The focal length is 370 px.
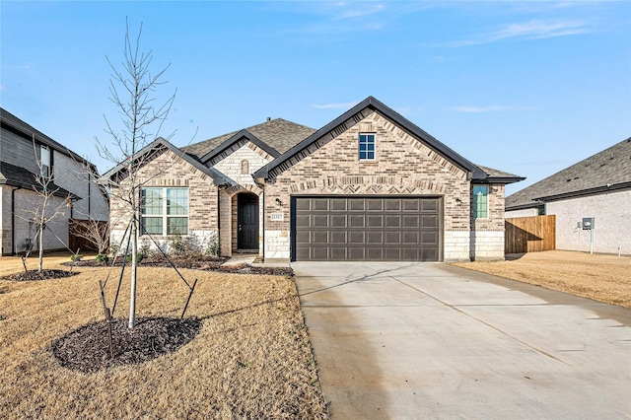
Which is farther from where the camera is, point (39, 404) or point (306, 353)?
point (306, 353)

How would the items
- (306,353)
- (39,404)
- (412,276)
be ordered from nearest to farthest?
1. (39,404)
2. (306,353)
3. (412,276)

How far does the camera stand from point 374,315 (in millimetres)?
6461

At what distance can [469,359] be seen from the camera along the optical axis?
4559 millimetres

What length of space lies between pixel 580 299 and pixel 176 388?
8041 millimetres

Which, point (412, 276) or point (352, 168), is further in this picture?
point (352, 168)

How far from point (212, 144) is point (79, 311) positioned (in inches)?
522

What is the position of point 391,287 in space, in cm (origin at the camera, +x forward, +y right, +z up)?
(906, 187, -190)

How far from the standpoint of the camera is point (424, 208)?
14227 millimetres

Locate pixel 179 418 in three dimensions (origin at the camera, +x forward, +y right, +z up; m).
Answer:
(3.12, -1.15, -1.76)

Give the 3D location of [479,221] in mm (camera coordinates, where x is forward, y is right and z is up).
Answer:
(14625, 6493, -448)

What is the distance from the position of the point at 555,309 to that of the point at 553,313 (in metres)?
0.34

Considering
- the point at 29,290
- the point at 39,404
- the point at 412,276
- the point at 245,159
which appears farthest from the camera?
the point at 245,159

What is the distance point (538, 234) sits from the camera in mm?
20828

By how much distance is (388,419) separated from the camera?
3.22 meters

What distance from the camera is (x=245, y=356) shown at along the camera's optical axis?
14.5ft

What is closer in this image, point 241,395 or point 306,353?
point 241,395

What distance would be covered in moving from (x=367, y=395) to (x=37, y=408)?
2994 mm

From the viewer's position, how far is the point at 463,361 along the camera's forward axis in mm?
4500

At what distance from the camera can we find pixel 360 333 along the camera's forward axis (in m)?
5.50

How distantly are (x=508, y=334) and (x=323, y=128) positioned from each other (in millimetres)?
9947

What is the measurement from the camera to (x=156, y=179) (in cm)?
1479

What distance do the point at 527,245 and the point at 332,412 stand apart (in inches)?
813
